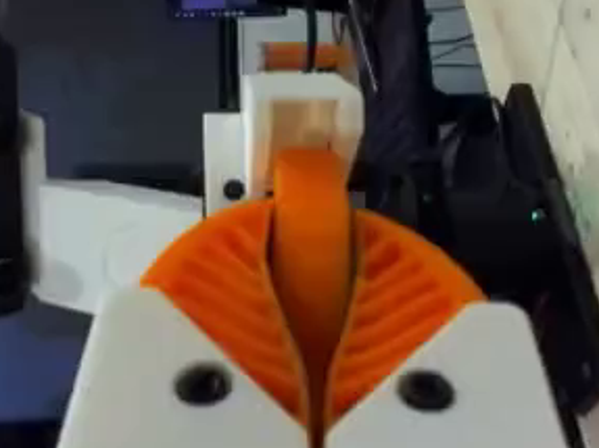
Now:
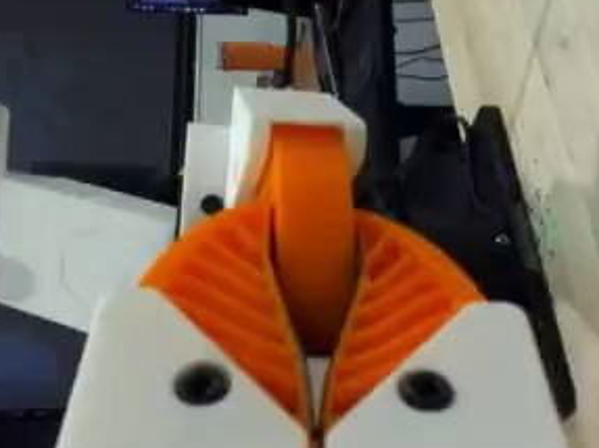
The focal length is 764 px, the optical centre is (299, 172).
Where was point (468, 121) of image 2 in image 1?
[501, 101]
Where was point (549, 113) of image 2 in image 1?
[577, 85]
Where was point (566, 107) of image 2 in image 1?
[593, 78]
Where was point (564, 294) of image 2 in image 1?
out of view
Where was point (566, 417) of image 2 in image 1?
out of view
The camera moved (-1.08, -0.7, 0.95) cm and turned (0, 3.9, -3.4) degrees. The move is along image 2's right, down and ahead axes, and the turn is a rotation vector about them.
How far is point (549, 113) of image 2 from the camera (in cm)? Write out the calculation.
In image 1: (577, 85)
Lens distortion: small
With the camera's turn undone = (577, 85) rotated by (0, -3.9, 3.4) degrees = (524, 102)
Shift in x = 524 - 549 = -25 px
Pixels from centre = 524 - 299 = 225 px
Depth = (focal length * move right - pixels from centre * move ahead) / shift = (764 * (-1.08) - 225 * 0.95) / (-25) = (-825.12 - 213.75) / (-25) = -1038.87 / (-25) = 41.6 cm
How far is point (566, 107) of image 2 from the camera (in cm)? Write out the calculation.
In image 1: (593, 78)
Lens distortion: small
With the camera's turn undone = (593, 78) rotated by (0, -3.9, 3.4) degrees = (540, 96)
Shift in x = 540 - 566 = -26 px
Pixels from centre = 540 - 299 = 241 px
Depth = (focal length * move right - pixels from centre * move ahead) / shift = (764 * (-1.08) - 241 * 0.95) / (-26) = (-825.12 - 228.95) / (-26) = -1054.07 / (-26) = 40.5 cm
